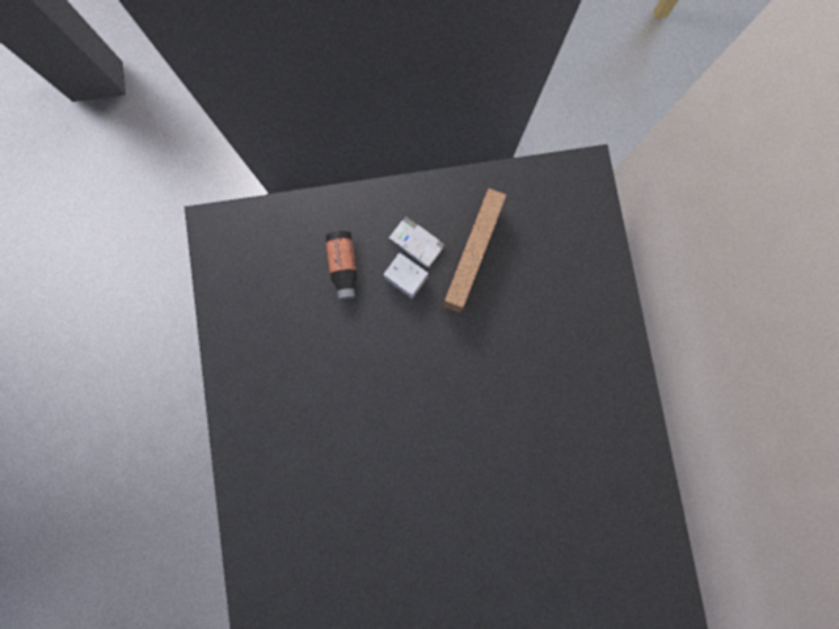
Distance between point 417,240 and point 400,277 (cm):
9 centimeters
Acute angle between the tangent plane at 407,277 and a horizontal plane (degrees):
0°
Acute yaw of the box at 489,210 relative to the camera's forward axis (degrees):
17°
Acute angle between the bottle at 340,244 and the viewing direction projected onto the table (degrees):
12°
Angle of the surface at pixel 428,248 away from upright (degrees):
90°
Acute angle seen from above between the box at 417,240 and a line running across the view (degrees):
37°
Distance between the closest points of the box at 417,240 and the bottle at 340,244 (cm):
7 centimeters
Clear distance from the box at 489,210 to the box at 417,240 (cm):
4 centimeters
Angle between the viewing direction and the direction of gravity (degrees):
7°
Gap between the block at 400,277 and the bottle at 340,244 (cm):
5 centimeters
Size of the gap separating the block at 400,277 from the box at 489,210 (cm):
5 centimeters
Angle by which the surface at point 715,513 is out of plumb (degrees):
0°
